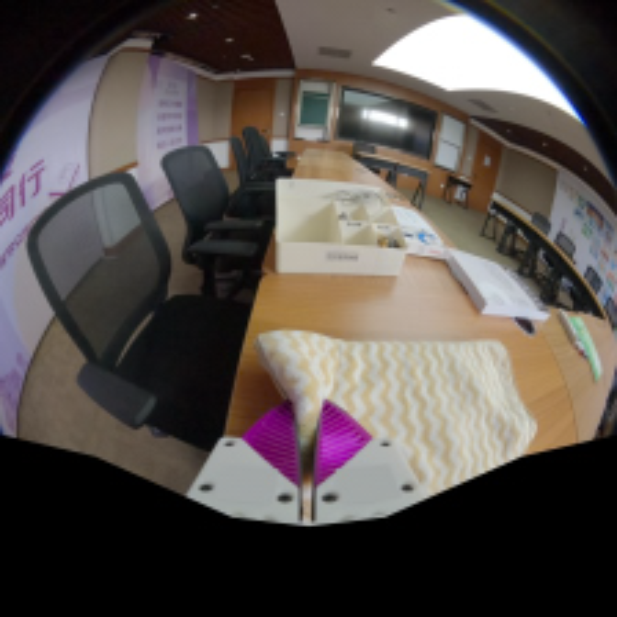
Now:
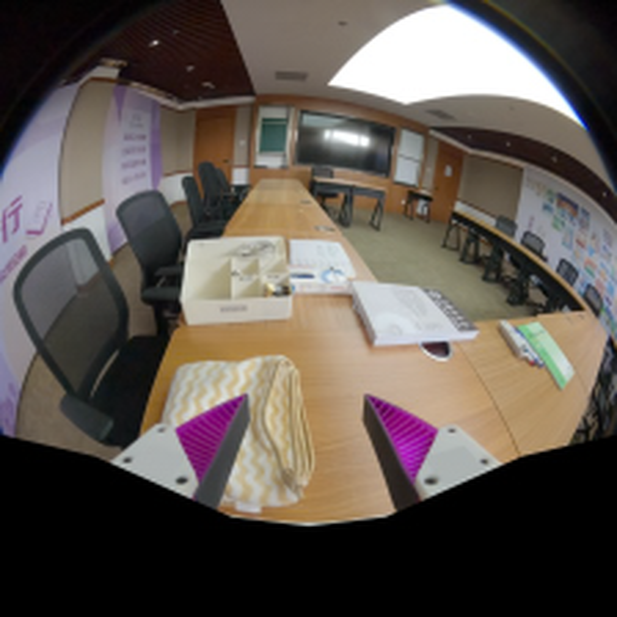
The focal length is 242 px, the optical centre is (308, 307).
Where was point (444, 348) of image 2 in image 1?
[528, 326]
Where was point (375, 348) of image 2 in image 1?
[482, 316]
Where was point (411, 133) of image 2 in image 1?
[453, 119]
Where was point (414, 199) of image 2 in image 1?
[453, 185]
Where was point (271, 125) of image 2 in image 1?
[312, 99]
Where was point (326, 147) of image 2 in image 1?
[366, 125]
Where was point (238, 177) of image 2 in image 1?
[277, 147]
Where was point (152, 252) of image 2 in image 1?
[199, 206]
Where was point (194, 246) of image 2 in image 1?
[283, 185]
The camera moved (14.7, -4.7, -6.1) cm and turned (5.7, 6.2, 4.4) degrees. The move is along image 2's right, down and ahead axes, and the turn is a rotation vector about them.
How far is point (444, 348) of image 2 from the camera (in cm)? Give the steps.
In image 1: (528, 326)
Lens distortion: too large to triangulate
Depth by eye ≈ 44.5 cm
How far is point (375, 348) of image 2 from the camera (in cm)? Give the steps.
In image 1: (482, 316)
Lens distortion: too large to triangulate
Depth by eye ≈ 43.3 cm
